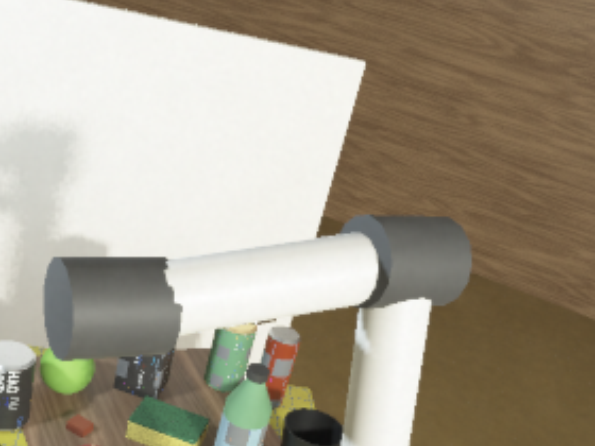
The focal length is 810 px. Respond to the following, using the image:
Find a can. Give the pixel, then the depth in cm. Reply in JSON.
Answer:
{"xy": [5, 385], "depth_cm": 104.9}

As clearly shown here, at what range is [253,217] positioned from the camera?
1.60m

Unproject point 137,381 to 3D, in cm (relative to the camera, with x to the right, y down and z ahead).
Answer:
(-24.9, 24.5, 123.4)

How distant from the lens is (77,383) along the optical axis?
1174 mm

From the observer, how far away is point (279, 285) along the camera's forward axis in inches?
23.19

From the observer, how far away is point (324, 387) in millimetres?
2851

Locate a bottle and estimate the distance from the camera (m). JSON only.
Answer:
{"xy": [241, 432], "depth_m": 1.052}

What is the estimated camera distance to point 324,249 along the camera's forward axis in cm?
61.2

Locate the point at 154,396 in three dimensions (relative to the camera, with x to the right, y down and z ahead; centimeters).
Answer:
(-22.4, 27.0, 123.7)

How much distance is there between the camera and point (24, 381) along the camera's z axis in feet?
3.49

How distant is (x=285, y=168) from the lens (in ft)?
5.14

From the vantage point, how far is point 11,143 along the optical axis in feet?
4.85
